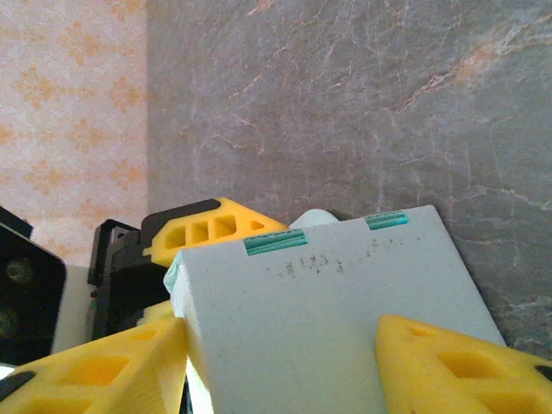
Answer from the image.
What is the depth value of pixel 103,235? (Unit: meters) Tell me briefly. It's roughly 0.174m from the lens.
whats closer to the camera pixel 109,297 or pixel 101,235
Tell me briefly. The closer one is pixel 109,297.
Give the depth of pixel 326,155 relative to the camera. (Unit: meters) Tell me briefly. Approximately 0.190m.
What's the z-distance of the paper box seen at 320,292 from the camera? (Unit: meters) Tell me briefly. The camera is 0.095m from the paper box seen at 320,292.
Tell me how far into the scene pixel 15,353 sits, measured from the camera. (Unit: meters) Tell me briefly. 0.109m from the camera.
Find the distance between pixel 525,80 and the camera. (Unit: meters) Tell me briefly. The depth is 0.106m.
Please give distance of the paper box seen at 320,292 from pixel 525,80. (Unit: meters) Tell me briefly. Around 0.093m, point to point.
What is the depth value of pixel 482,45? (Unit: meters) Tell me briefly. About 0.116m.
